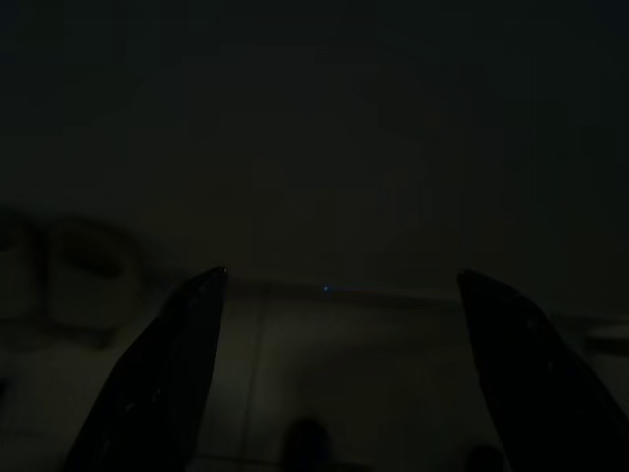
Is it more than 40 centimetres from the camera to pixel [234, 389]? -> yes
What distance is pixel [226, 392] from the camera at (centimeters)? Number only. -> 62.9
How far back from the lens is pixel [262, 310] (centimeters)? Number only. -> 66.0
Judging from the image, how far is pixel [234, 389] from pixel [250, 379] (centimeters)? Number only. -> 3.0
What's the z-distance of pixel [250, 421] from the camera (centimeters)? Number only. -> 61.2
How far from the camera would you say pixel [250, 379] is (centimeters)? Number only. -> 63.0
